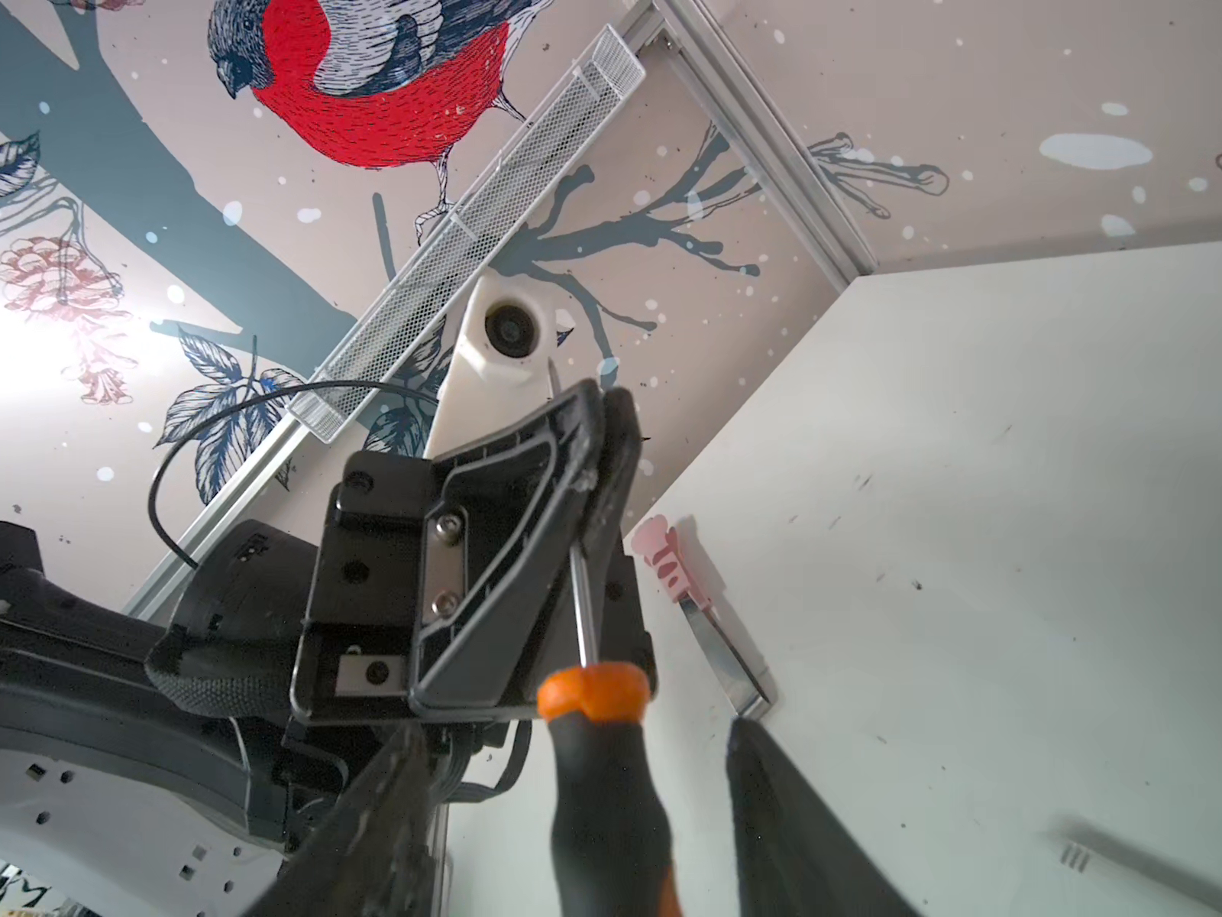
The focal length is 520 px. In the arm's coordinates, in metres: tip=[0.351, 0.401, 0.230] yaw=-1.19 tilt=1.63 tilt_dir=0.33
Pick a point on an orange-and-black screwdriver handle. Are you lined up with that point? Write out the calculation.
Orange-and-black screwdriver handle: pixel (610, 826)
Where the gripper would land if it went straight down: (574, 745)
Error right in the image ≈ 0.009 m
Error up in the image ≈ -0.018 m
Image right, in the arm's axes = (cos(yaw), sin(yaw)) = (cos(-1.19), sin(-1.19)) = (0.372, -0.928)
Image up, in the arm's axes = (-sin(yaw), cos(yaw)) = (0.928, 0.372)
Move = error right × image right + error up × image up = 0.009 × (0.372, -0.928) + (-0.018) × (0.928, 0.372) = (-0.013, -0.015) m
Target = tip + move = (0.351, 0.401) + (-0.013, -0.015) = (0.338, 0.386) m
Distance to move = √((-0.013)² + (-0.015)²) = 0.01985 m
Lined up (within 0.02 m)? 0.01985 < 0.02, so yes
